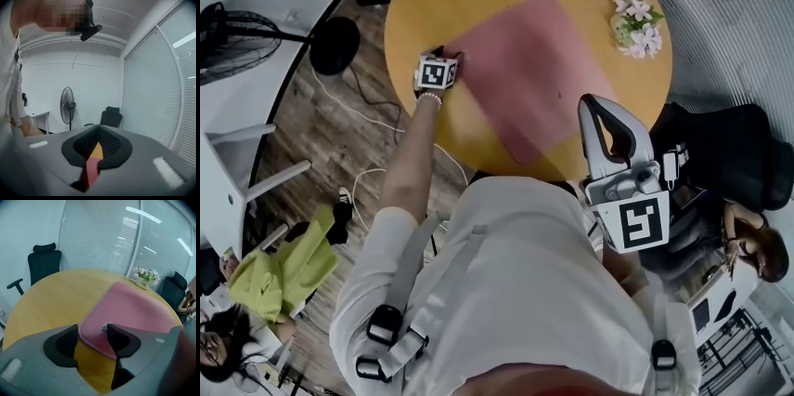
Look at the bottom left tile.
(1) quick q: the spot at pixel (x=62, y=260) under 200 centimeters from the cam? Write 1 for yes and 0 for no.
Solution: 1
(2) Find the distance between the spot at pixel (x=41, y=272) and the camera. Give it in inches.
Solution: Looks like 21.5 inches.
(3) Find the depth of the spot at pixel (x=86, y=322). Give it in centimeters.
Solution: 11.9 centimeters.
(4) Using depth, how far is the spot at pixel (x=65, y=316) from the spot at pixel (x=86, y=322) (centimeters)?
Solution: About 5.1 centimeters, straight-line.
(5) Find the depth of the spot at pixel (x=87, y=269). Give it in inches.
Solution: Depth: 21.8 inches.
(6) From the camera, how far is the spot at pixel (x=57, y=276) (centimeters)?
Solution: The spot at pixel (x=57, y=276) sits about 28.9 centimeters away.
